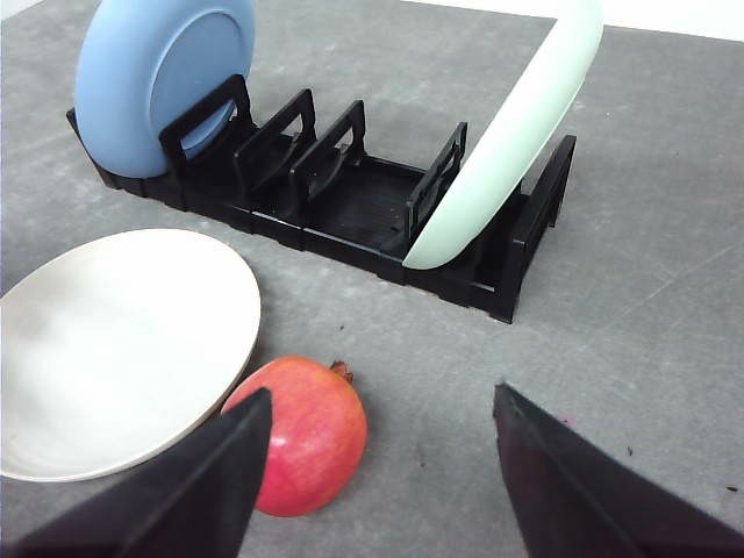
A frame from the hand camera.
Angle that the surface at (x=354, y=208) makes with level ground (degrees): 0°
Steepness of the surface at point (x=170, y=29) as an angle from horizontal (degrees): 73°
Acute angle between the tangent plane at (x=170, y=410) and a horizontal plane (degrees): 7°
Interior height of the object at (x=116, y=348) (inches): 1 in
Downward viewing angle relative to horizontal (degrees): 49°
